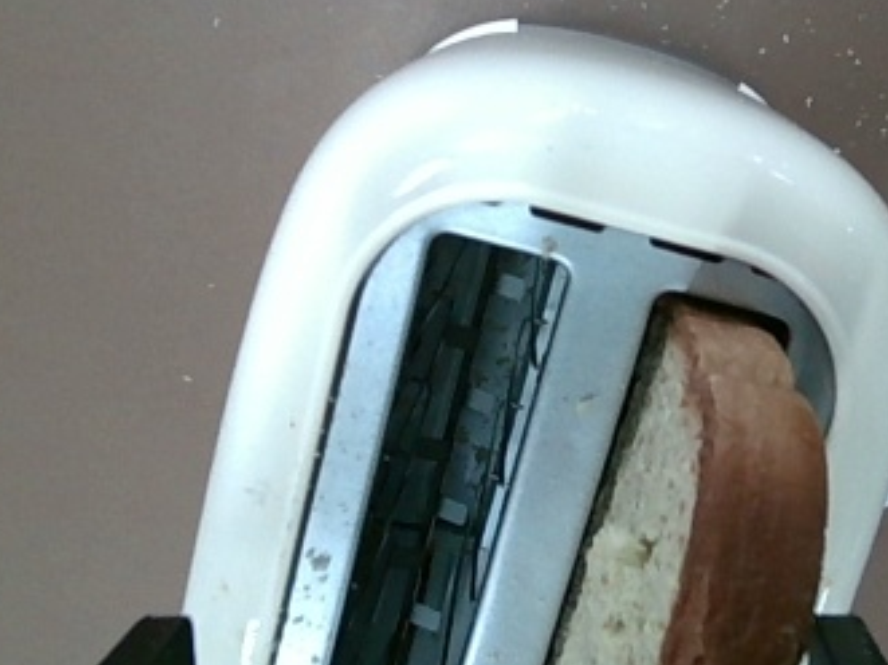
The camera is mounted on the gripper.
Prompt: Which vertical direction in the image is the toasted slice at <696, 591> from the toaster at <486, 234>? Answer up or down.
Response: Down

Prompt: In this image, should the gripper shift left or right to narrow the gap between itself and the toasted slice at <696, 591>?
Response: Right

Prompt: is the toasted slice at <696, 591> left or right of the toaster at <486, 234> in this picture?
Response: Right

